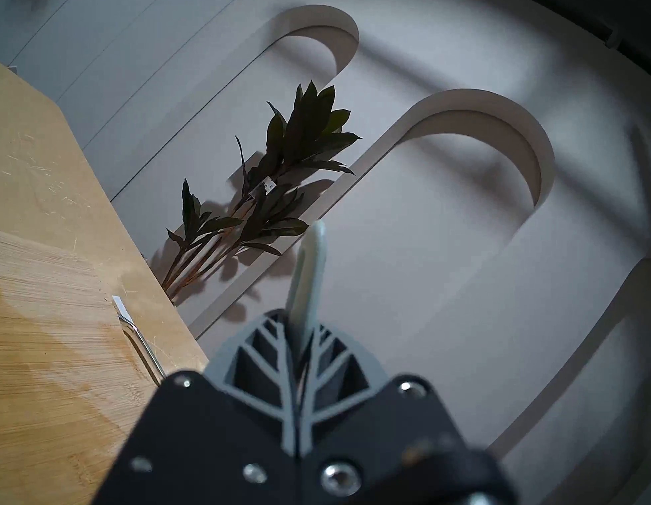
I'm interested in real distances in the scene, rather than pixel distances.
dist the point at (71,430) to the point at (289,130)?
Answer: 1.46 metres
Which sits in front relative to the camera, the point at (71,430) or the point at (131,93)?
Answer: the point at (71,430)
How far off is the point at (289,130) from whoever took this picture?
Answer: 1.46 metres
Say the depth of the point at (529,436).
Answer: 1.37 metres
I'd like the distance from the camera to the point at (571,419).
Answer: 1.34 metres
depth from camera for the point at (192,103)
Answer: 2.14 metres
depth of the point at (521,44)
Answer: 1.63 metres
